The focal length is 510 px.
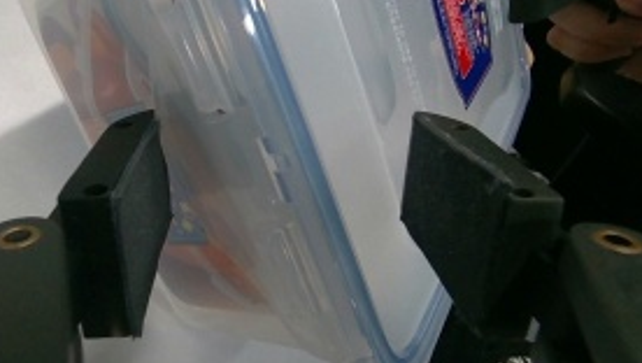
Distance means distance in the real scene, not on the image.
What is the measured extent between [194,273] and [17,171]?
60mm

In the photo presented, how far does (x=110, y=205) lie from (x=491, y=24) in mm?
191

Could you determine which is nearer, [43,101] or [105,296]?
[105,296]

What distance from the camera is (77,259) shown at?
73mm

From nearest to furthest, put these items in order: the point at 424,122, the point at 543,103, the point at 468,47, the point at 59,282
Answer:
the point at 59,282 < the point at 424,122 < the point at 468,47 < the point at 543,103

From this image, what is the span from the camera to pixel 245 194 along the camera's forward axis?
98 millimetres

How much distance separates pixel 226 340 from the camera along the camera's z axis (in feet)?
0.497

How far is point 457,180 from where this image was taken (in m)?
0.094

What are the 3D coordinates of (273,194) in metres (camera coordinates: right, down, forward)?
(-0.009, 0.002, 0.095)

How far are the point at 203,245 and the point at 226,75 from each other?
4.9 centimetres

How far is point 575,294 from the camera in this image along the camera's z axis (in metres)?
0.073

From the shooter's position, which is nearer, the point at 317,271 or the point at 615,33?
the point at 317,271

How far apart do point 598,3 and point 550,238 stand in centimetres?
24.7

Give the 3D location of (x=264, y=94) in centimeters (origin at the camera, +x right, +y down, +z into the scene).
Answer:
(-1.0, -1.5, 8.6)

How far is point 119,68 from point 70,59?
0.075 ft

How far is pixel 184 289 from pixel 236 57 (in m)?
0.079

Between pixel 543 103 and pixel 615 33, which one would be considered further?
pixel 543 103

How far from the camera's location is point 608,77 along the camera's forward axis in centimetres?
39.3

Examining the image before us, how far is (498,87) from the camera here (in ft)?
0.727

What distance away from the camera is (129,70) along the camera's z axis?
101mm

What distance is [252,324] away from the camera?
0.127 m

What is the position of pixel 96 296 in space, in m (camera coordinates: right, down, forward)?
(-0.035, 0.018, 0.075)

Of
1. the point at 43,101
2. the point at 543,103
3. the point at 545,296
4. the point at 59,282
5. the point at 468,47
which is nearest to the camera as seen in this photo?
the point at 59,282
